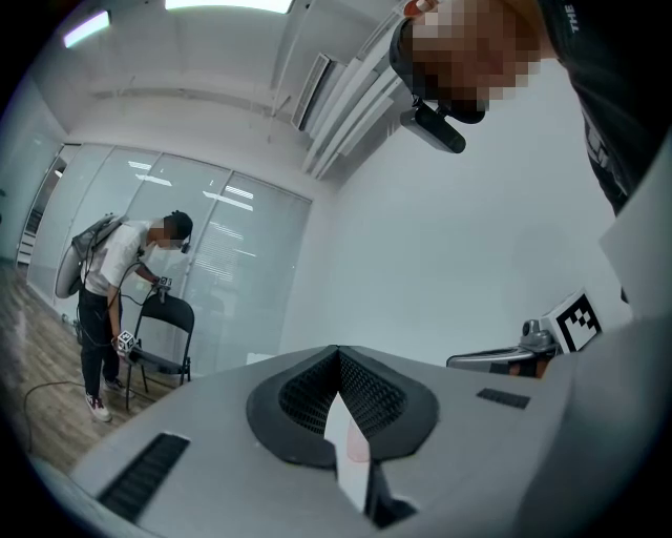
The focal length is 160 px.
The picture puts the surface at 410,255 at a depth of 78 centimeters.
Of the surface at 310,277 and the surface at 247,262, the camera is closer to the surface at 247,262.
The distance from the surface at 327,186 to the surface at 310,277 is 127 centimeters.
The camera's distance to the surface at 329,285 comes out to 154 centimeters.
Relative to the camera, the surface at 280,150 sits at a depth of 177 centimeters.
